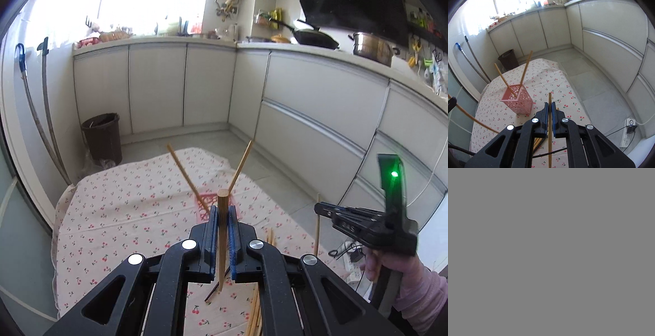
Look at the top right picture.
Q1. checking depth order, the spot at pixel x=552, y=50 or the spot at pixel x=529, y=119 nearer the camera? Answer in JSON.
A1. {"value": "spot at pixel x=529, y=119"}

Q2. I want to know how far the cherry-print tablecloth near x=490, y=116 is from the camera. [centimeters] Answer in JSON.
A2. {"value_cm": 30.9}

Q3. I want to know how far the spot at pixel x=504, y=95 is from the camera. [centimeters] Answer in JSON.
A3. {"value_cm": 24.7}

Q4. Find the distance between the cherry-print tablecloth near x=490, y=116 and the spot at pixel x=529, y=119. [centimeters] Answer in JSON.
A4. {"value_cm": 23.6}

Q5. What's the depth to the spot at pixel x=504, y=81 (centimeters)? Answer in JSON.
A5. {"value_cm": 26.8}

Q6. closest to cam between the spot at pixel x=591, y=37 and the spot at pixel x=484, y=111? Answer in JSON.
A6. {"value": "spot at pixel x=484, y=111"}

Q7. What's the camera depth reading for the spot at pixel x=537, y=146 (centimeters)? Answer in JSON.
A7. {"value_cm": 19.4}

